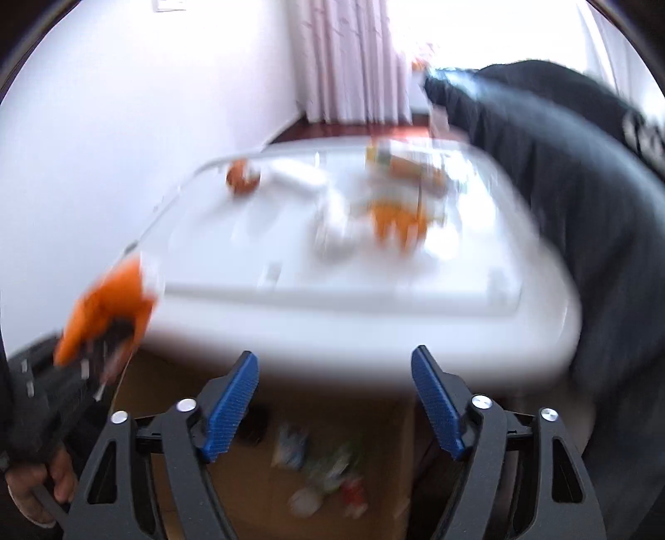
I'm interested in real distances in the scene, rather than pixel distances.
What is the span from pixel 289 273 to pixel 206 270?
106 mm

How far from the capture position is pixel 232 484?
375 mm

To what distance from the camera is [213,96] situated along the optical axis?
0.74m

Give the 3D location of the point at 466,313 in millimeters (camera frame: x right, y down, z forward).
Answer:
(112, 22, 199)

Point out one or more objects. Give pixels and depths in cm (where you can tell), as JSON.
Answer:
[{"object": "wrapper", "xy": [108, 303]}, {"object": "cardboard box", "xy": [258, 470], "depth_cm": 39.7}]

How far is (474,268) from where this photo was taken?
0.23 meters

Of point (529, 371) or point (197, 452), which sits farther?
point (529, 371)

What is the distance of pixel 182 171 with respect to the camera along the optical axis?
716 mm

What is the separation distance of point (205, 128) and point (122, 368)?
1.00 metres

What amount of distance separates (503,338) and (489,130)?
0.47 meters

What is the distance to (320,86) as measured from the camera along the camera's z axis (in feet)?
4.87

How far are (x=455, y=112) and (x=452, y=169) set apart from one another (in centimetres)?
40.6

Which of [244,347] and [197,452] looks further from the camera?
[244,347]

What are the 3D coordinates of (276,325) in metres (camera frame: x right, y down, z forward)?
(-0.050, 0.031, 0.212)

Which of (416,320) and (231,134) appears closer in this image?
(416,320)

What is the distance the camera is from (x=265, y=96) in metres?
1.14

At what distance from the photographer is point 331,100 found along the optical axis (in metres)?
1.55

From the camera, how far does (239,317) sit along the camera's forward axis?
22.2cm
